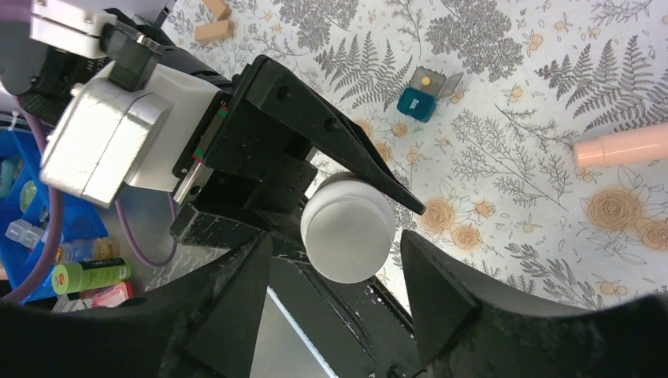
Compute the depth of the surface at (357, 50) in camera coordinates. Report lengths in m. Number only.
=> 0.464
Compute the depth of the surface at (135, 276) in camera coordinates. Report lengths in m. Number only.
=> 0.638
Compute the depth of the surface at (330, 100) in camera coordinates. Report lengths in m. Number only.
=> 0.478
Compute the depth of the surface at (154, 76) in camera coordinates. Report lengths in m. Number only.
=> 0.142
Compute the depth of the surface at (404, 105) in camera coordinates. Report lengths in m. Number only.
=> 0.406
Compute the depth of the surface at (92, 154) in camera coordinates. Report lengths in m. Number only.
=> 0.114
